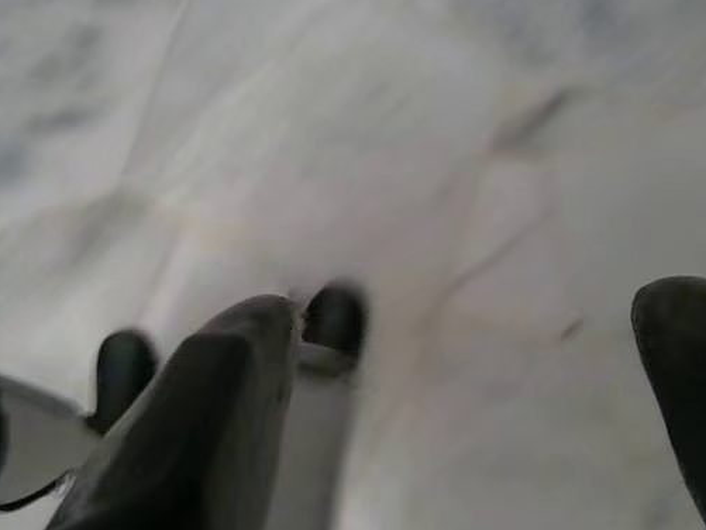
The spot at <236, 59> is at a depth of 62.9 cm.
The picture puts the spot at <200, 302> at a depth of 64.6 cm.
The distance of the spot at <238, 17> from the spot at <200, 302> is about 31.3 cm.
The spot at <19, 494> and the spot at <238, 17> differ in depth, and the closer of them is the spot at <19, 494>.
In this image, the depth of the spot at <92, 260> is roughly 65.5 cm.
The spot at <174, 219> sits 64.4 cm from the camera.
